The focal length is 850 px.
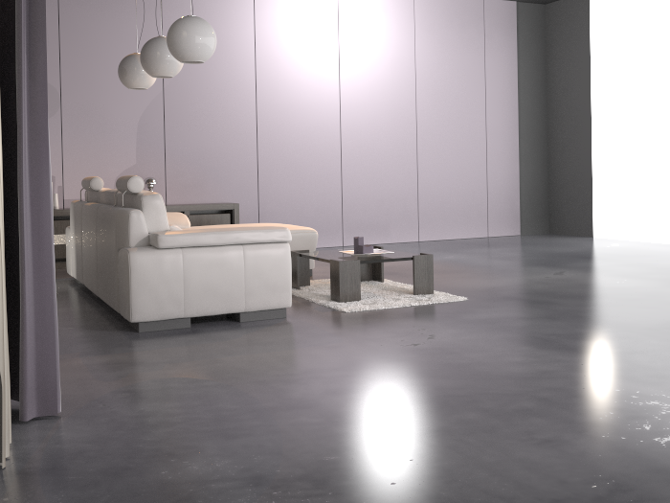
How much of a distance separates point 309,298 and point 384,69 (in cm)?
482

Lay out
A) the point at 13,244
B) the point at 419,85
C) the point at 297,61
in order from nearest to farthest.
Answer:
the point at 13,244 → the point at 297,61 → the point at 419,85

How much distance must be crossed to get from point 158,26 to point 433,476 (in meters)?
7.34

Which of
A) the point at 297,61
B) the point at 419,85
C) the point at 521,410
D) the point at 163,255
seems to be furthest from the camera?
the point at 419,85

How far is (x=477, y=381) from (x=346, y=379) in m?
0.53

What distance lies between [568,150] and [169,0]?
516cm

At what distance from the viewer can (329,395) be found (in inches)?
130

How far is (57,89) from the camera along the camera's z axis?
27.7 ft

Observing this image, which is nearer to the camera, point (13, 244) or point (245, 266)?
point (13, 244)

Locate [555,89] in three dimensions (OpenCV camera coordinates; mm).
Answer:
(2844, -2082, 10660)

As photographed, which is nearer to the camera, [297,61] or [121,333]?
[121,333]

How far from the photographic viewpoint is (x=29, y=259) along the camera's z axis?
9.93ft

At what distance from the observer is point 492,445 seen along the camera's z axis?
2.63 metres

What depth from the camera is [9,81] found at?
3394 millimetres

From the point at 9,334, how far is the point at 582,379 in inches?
88.9

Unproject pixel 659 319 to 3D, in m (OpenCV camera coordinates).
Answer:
(1.80, 0.38, 4.64)

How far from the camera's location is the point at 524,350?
397cm

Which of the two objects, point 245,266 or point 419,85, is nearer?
point 245,266

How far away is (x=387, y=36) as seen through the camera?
983 centimetres

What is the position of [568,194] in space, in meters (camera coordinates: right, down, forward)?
(2.96, -0.71, 10.59)

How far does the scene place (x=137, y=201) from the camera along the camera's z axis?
5034 millimetres

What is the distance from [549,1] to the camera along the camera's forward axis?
34.5ft

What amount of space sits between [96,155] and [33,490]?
21.7 ft
